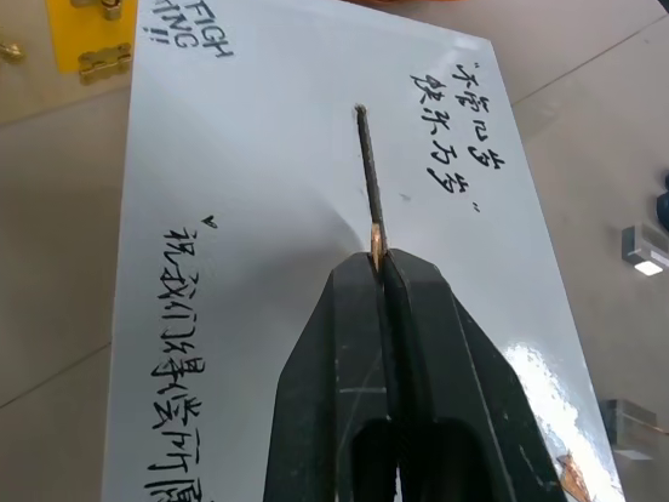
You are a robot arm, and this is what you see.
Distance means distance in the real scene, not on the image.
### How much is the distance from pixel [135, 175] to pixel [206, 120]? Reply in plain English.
From pixel [135, 175] to pixel [206, 120] it is 2.5 cm.

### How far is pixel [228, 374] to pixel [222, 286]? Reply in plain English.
The distance of pixel [228, 374] from pixel [222, 286] is about 1.9 cm.

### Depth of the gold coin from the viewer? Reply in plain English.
Judging by eye, the gold coin is 11.9 cm from the camera.

